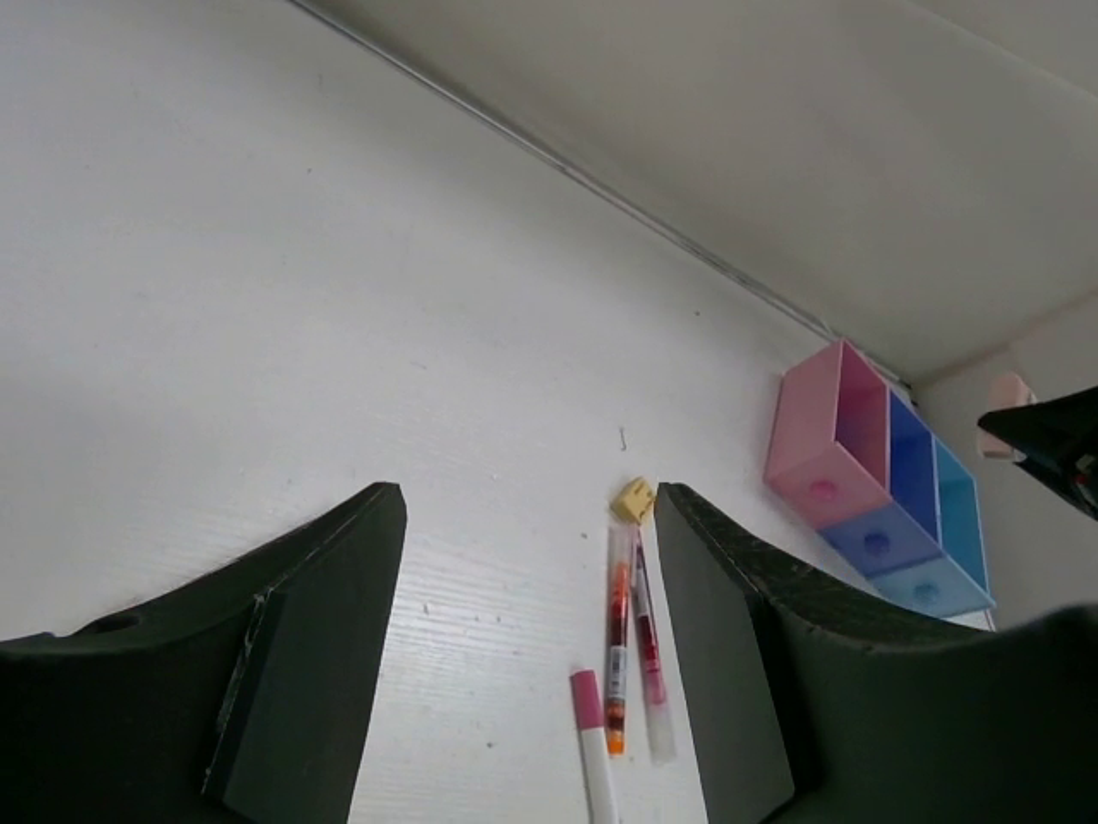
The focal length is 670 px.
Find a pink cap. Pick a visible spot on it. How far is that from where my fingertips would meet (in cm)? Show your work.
Where the fingertips would meet: at (527, 495), depth ~ 14.9 cm
Pink cap: at (585, 685), depth ~ 36.9 cm
Forward = object depth - fingertip depth = 36.9 - 14.9 = 22.0 cm
Right of the fingertips ~ 2.4 cm
Down from the fingertips ~ 12.9 cm
Straight-line distance = sqrt(forward**2 + right**2 + down**2) = sqrt(22.0**2 + 2.4**2 + 12.9**2) = 25.6 cm
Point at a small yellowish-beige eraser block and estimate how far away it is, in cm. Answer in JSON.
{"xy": [635, 502], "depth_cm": 45.3}
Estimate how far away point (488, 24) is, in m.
0.550
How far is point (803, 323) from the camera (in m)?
0.792
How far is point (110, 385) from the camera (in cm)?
29.3
